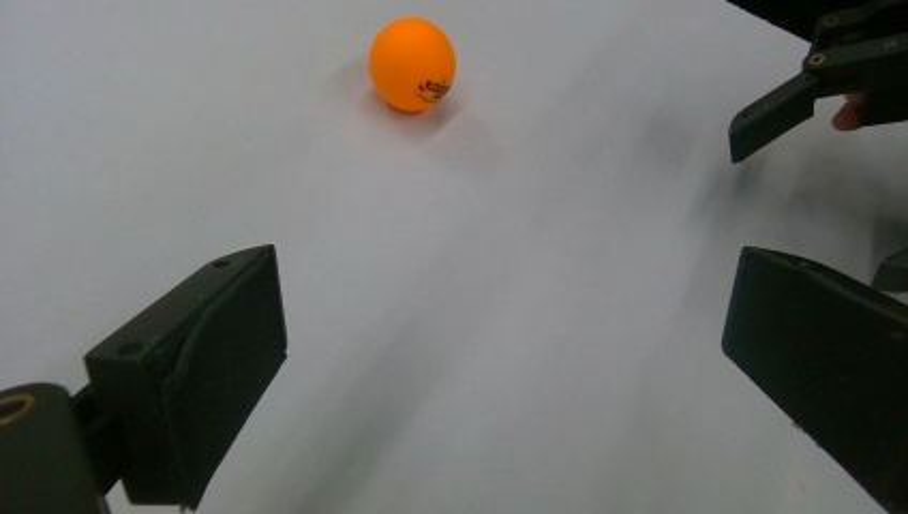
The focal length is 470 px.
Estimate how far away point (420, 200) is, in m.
0.202
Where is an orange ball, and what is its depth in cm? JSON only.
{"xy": [412, 54], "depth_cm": 19.8}
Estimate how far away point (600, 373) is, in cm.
17.9
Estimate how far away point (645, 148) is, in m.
0.251
